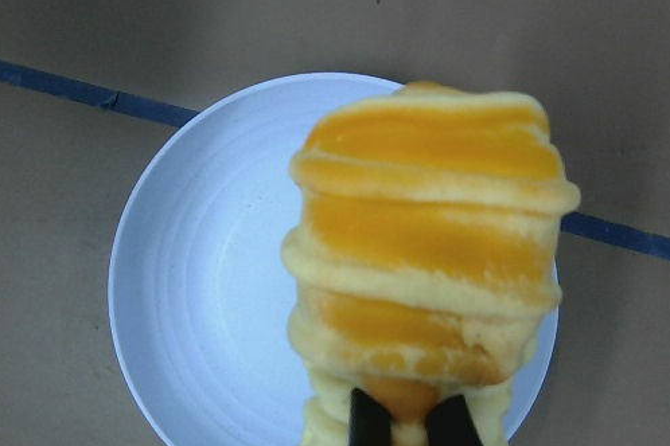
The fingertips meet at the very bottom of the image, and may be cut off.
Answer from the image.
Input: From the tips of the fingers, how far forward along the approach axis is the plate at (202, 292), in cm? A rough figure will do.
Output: 14
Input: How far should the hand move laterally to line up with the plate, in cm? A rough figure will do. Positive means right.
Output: -9
